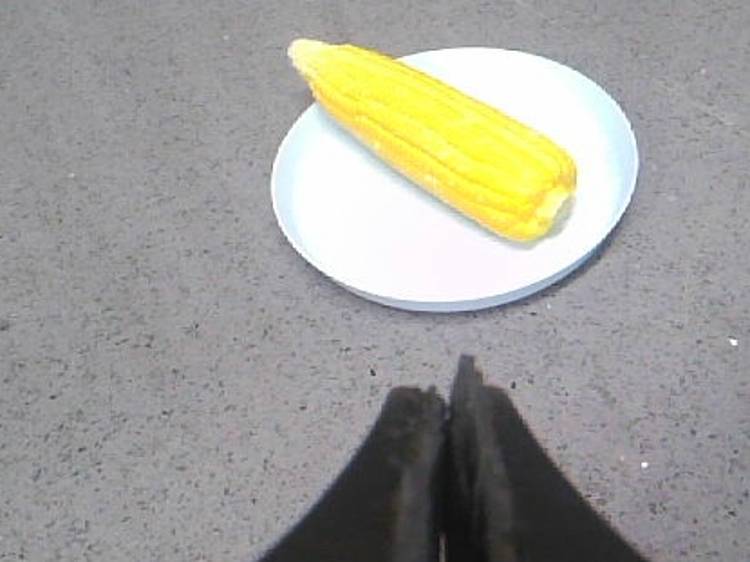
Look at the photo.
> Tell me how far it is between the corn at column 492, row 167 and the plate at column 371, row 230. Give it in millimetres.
about 75 mm
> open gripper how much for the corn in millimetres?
about 47 mm
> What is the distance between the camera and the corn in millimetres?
about 401 mm
